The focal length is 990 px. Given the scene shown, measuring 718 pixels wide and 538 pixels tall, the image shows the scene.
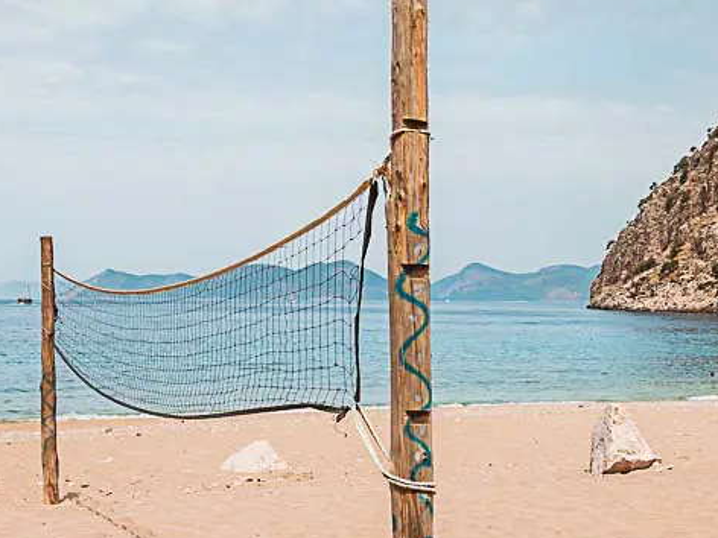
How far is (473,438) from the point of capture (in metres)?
15.1

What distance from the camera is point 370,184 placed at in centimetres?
439

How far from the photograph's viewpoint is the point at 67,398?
25061mm

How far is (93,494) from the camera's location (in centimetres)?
1057

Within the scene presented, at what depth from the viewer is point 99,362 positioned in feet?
117

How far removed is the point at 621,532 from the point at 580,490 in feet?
5.96

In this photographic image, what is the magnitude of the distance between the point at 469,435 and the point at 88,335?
3591 cm

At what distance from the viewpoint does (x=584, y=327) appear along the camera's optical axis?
222ft

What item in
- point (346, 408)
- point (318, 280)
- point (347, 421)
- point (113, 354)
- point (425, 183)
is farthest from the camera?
point (113, 354)

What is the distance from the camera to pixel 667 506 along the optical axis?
8307 mm

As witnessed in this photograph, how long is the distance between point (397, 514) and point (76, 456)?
1088 centimetres

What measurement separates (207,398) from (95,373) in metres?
9.52

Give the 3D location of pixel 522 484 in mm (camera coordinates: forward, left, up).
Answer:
(9957, -1684, -2213)

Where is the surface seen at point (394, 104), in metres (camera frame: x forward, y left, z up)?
(3.94, -0.15, 0.65)

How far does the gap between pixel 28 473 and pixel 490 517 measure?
690 cm

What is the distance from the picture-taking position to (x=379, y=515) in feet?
27.9

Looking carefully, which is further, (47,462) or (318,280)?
(47,462)

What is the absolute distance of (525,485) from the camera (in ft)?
32.2

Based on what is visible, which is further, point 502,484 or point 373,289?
point 373,289

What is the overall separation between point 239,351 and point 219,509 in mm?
28106

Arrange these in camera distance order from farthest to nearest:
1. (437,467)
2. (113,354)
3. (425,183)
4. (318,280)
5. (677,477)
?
(113,354)
(437,467)
(677,477)
(318,280)
(425,183)

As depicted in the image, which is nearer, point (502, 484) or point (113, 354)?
point (502, 484)

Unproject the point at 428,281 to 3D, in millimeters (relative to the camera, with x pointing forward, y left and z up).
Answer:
(3836, -273, -51)
